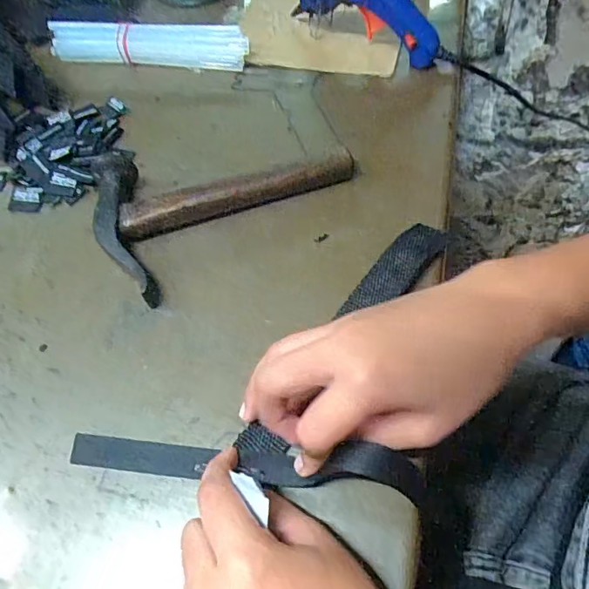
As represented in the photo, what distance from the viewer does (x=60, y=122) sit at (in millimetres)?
420

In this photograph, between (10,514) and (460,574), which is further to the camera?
(460,574)

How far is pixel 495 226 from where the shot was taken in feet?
2.056

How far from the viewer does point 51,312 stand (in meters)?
0.330

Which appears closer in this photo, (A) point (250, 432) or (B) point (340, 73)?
(A) point (250, 432)

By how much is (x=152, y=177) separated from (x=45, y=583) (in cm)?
27.9

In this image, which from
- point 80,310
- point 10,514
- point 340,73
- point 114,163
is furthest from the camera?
point 340,73

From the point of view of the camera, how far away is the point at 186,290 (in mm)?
330

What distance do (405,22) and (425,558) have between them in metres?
0.410

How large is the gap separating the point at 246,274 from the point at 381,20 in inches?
10.22

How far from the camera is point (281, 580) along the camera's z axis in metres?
0.184

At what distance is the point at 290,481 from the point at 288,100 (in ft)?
1.017

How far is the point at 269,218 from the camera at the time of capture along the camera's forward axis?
1.161 feet

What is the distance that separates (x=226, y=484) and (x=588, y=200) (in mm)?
538

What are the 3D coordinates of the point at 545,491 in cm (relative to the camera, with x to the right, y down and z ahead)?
(17.8, 14.0, 35.0)

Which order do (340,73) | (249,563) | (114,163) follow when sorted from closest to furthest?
(249,563) → (114,163) → (340,73)

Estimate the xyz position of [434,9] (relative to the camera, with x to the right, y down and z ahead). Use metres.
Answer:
(0.155, -0.316, 0.546)

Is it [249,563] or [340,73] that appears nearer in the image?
[249,563]

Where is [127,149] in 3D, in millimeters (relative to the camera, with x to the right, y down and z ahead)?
(-138, -120, 406)

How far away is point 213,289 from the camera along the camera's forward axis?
32.8cm

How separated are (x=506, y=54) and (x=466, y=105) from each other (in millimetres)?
67

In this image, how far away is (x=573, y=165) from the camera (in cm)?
52.8

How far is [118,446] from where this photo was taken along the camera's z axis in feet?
0.910
